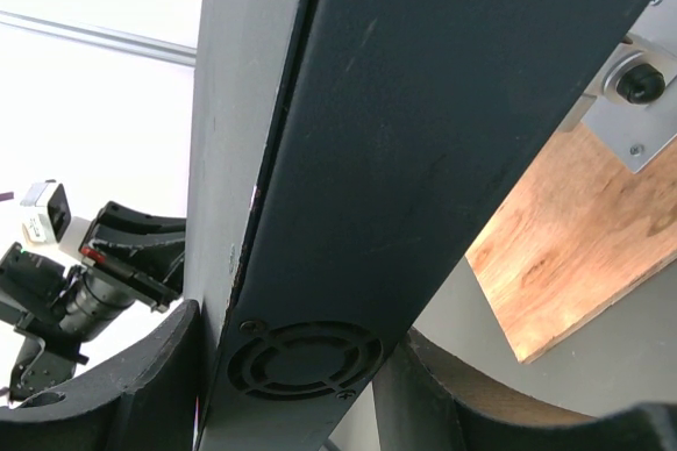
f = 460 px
Straight-line range from the fingertips to the wooden board located at x=585, y=227: 12.0 inches.
Straight-line range from the fingertips to the round fan grille located at x=306, y=360: 1.7 inches.
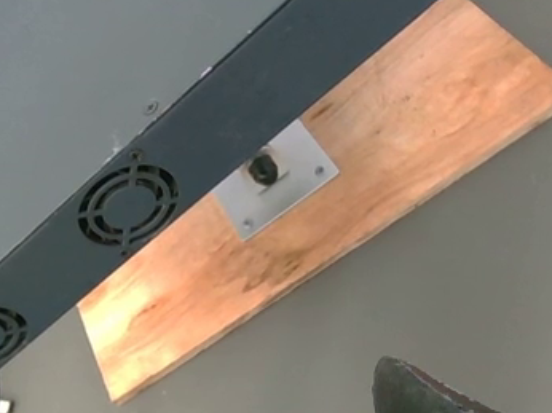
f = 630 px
Straight-line range from the fingertips to the small metal bracket located at x=252, y=206: 16.1 inches.
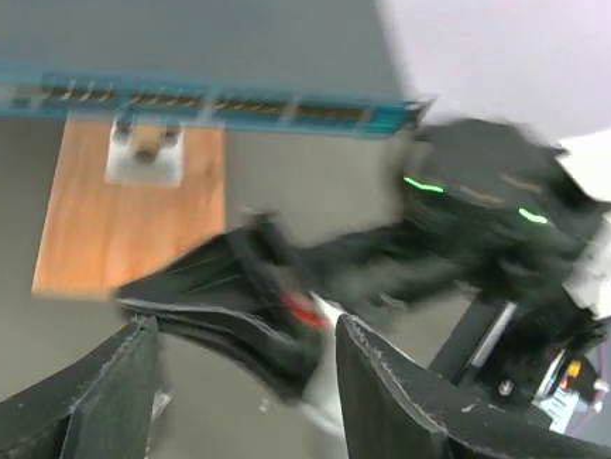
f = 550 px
Straight-line range from the fingertips to the grey module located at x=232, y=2: 16.2 inches.
